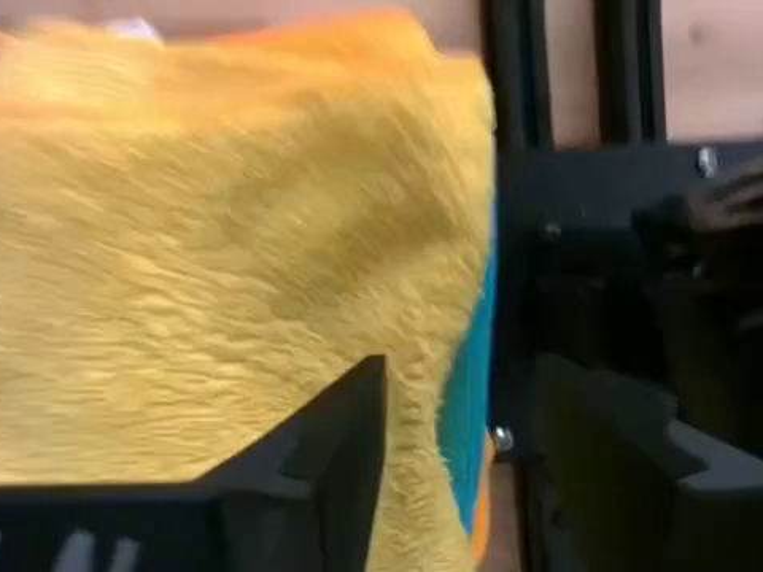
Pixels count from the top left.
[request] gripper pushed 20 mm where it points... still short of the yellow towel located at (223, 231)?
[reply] Yes
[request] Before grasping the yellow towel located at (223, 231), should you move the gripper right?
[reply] No
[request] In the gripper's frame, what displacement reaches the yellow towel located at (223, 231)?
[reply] Left by 62 mm / up by 22 mm / forward by 37 mm
